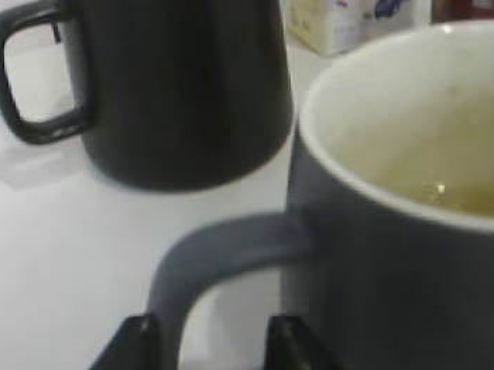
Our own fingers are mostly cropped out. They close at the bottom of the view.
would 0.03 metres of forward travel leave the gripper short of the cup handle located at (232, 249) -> No
